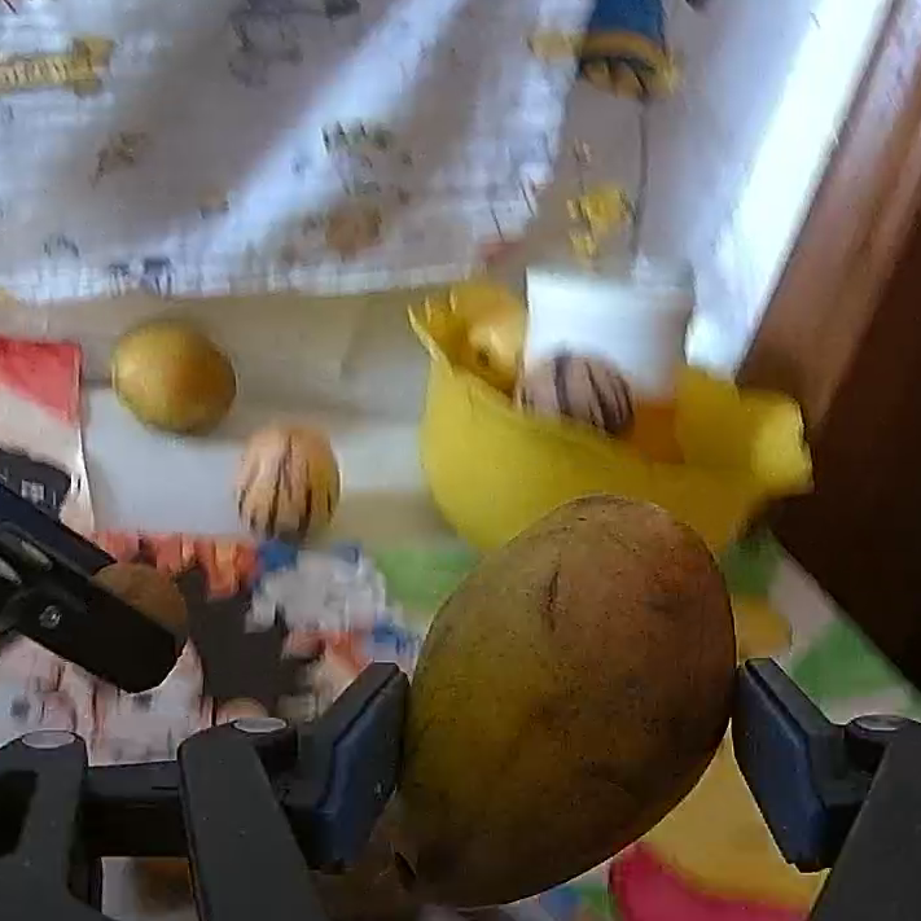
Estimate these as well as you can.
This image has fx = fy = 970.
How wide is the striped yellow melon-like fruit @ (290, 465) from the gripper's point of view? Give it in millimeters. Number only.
47

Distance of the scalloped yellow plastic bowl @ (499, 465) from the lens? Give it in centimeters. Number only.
42.9

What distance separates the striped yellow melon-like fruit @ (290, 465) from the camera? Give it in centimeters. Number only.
41.8

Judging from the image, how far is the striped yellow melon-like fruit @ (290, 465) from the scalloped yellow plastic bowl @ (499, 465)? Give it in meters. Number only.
0.093

